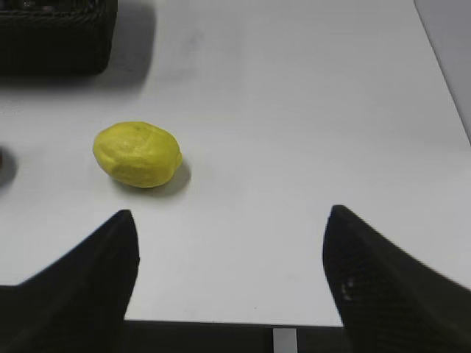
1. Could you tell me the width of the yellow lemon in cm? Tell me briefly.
8.6 cm, roughly.
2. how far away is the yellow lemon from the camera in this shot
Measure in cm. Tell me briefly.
Its depth is about 34.6 cm.
